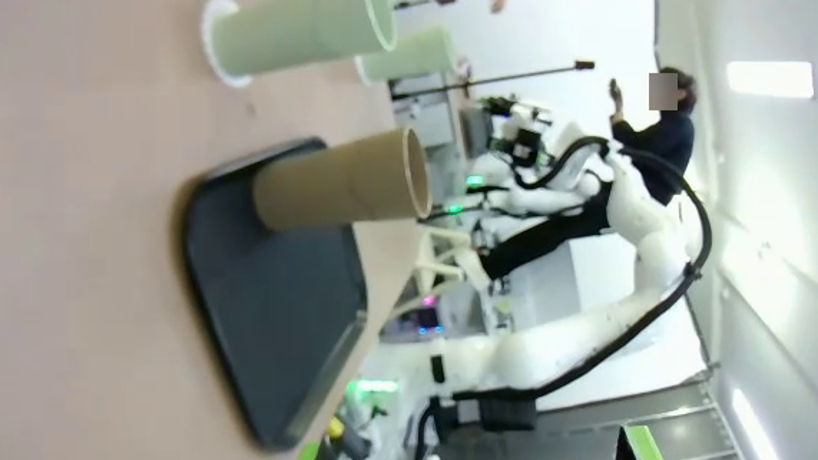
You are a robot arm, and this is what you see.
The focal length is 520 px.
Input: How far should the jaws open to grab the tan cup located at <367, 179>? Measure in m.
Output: 0.070 m
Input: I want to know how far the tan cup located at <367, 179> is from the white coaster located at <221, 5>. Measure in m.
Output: 0.236 m
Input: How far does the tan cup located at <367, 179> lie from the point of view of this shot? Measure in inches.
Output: 17.7 in
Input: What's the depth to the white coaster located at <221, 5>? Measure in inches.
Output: 17.3 in
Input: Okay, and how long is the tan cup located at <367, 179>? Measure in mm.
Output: 169 mm
